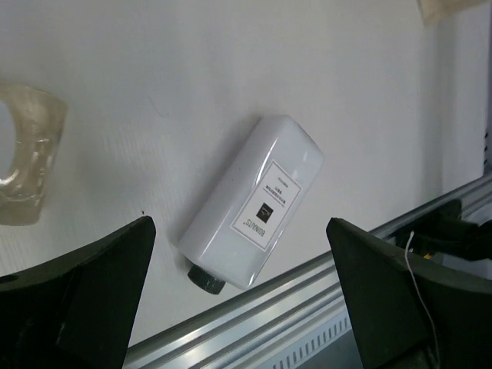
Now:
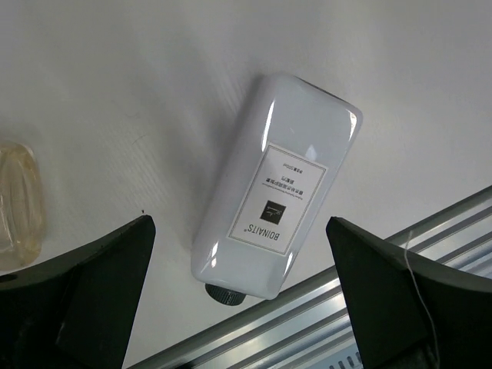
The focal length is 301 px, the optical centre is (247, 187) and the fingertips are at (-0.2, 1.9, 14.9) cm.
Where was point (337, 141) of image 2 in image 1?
[310, 170]
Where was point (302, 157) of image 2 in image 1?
[289, 176]
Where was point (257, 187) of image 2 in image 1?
[259, 191]
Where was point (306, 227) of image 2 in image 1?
[280, 231]
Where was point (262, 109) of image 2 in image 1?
[270, 135]
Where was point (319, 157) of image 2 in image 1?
[298, 179]
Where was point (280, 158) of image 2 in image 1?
[277, 172]
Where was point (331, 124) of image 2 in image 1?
[309, 157]
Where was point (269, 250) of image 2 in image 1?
[255, 243]
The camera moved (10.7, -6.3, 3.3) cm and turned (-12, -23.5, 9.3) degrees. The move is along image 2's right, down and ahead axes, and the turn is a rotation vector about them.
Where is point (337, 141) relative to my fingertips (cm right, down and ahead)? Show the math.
Match in image 1: (310, 170)
Lens distortion: small
With the camera's turn undone = (310, 170) rotated by (12, 23.5, -9.3) degrees = (456, 70)
Disparity in x = 456 − 337 = 119 px
Pixels from centre = 456 − 247 = 209 px
Depth = (focal length × move right − pixels from centre × move ahead) / disparity = (301 × 10.7 − 209 × 3.3) / 119 = (3220.7 − 689.7) / 119 = 2531 / 119 = 21.3 cm
Right of the camera = (x − centre x) × depth / focal length = (337 − 247) × 21.3 / 301 = 6.4 cm
Down from the camera = (y − centre y) × depth / focal length = (141 − 187) × 21.3 / 301 = -3.3 cm
Offset = (right, down, depth) − fingertips = (6.4, -3.3, 21.3) − (-0.2, 1.9, 14.9) = (6.6, -5.2, 6.4) cm
Is that point where the fingertips would close? no
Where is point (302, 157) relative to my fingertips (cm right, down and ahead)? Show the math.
Match in image 1: (289, 176)
Lens distortion: small
With the camera's turn undone = (289, 176) rotated by (12, 23.5, -9.3) degrees = (426, 84)
Disparity in x = 426 − 302 = 124 px
Pixels from centre = 426 − 247 = 179 px
Depth = (focal length × move right − pixels from centre × move ahead) / disparity = (301 × 10.7 − 179 × 3.3) / 124 = (3220.7 − 590.7) / 124 = 2630 / 124 = 21.2 cm
Right of the camera = (x − centre x) × depth / focal length = (302 − 247) × 21.2 / 301 = 3.9 cm
Down from the camera = (y − centre y) × depth / focal length = (157 − 187) × 21.2 / 301 = -2.1 cm
Offset = (right, down, depth) − fingertips = (3.9, -2.1, 21.2) − (-0.2, 1.9, 14.9) = (4.1, -4.0, 6.3) cm
Is that point where the fingertips would close? no
